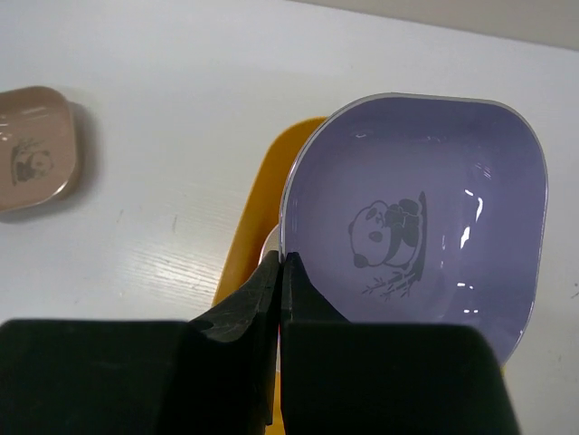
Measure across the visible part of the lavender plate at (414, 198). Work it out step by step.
Real span ≈ 12.3 cm
Edges: (290, 174), (540, 245)
Span in the image = √((540 - 290)² + (245 - 174)²) = 260 px
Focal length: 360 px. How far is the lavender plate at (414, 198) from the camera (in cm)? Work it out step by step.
Depth = focal length · real span / span in the image = 360 · 12.3 / 260 = 17.0 cm
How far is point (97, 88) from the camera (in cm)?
43.7
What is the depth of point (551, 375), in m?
0.348
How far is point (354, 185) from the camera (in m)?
0.167
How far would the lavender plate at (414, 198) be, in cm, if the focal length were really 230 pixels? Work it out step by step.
Depth = focal length · real span / span in the image = 230 · 12.3 / 260 = 10.9 cm
